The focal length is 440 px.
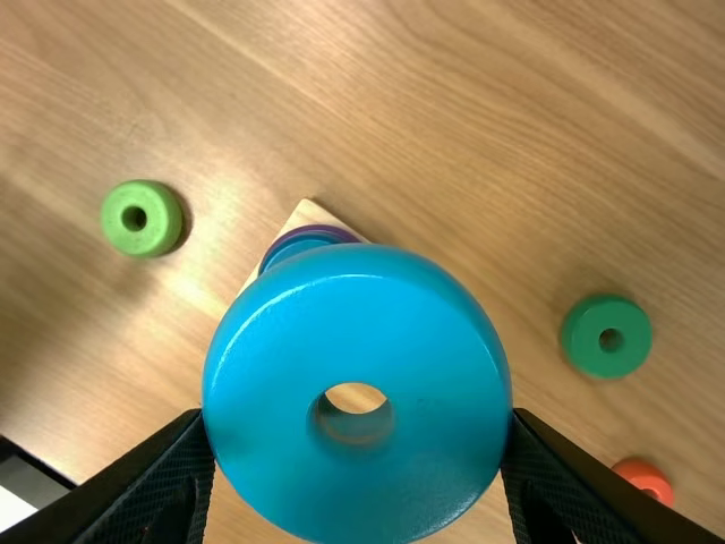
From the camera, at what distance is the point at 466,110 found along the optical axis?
0.30m

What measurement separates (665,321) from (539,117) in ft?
0.56

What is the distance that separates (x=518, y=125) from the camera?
0.30 meters

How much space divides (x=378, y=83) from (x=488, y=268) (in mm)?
147

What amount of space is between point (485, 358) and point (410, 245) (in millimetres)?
232

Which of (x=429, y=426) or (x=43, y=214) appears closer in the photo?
(x=429, y=426)

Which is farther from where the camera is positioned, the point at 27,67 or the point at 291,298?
the point at 27,67

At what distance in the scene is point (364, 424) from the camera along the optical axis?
0.10 metres

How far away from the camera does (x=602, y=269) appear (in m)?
0.30

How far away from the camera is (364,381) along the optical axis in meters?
0.08

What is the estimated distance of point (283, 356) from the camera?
0.08 m

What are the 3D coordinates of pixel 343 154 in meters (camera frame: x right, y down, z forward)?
(-0.008, -0.082, 0.303)

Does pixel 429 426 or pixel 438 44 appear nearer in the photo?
pixel 429 426

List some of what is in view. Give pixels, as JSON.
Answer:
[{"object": "light blue ring", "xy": [436, 340]}, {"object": "dark green ring", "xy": [607, 337]}]

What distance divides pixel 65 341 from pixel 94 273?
5.8 cm

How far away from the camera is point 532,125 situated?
0.30 m

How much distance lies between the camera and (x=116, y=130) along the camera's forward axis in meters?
0.31

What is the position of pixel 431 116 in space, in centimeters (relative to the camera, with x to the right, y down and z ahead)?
(5.1, -10.7, 29.8)
